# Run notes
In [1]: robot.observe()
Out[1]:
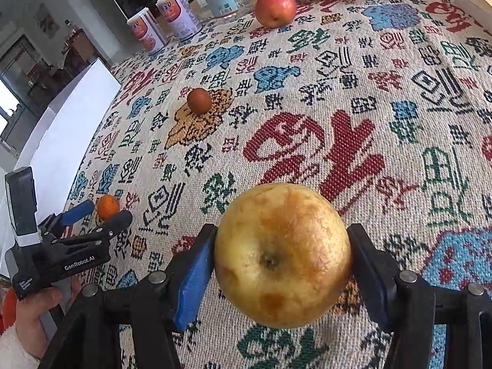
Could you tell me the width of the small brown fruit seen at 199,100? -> approx. 2.9 cm
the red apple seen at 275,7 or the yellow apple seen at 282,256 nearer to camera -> the yellow apple
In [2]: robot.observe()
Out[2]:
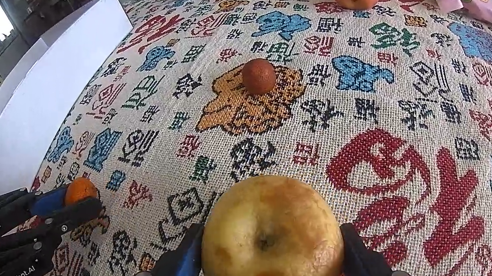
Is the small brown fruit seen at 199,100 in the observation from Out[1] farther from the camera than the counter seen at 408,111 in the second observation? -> yes
